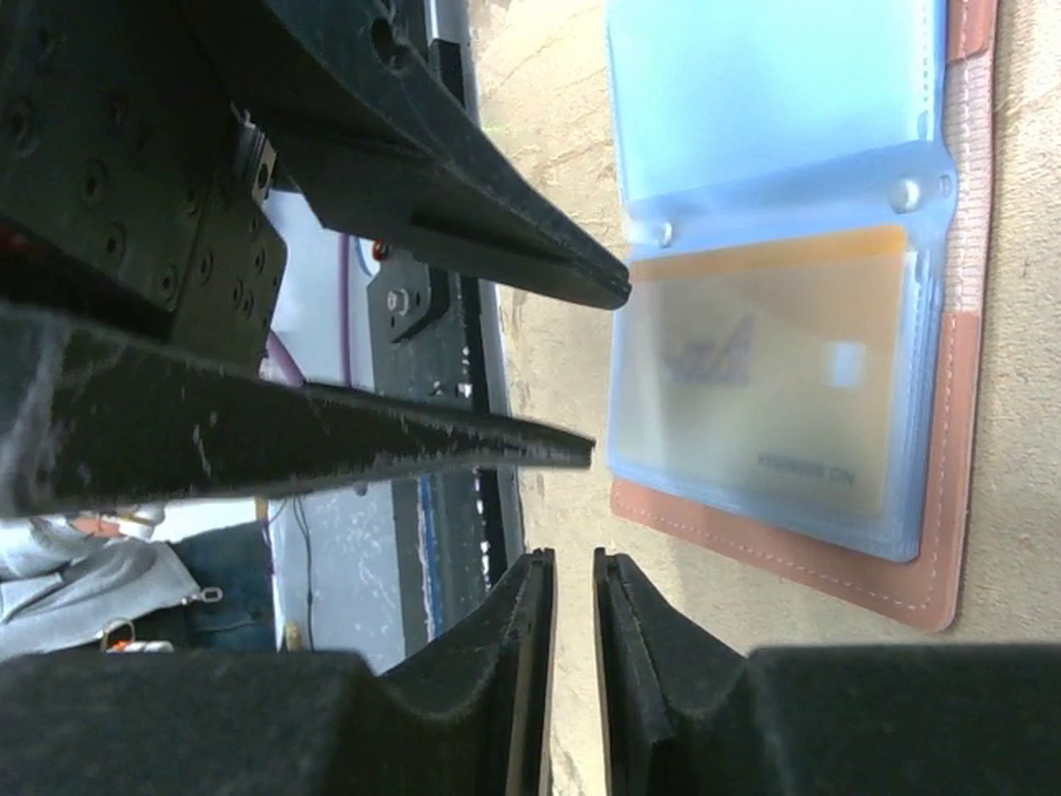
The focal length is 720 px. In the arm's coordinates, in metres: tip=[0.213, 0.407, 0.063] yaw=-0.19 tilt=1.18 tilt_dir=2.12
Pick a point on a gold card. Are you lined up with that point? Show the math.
Gold card: pixel (760, 324)
Spot straight below the gripper: (760, 555)
Error right in the picture ≈ 0.003 m
Error up in the picture ≈ 0.055 m
Picture right, in the arm's axes = (cos(yaw), sin(yaw)) = (cos(-0.19), sin(-0.19)) = (0.982, -0.189)
Picture up, in the arm's axes = (-sin(yaw), cos(yaw)) = (0.189, 0.982)
Move = error right × picture right + error up × picture up = 0.003 × (0.982, -0.189) + 0.055 × (0.189, 0.982) = (0.013, 0.053) m
Goal = tip + move = (0.213, 0.407) + (0.013, 0.053) = (0.226, 0.460) m
Length of the move = √(0.013² + 0.053²) = 0.055 m
Lined up (within 0.02 m)? 0.055 ≥ 0.02, so no
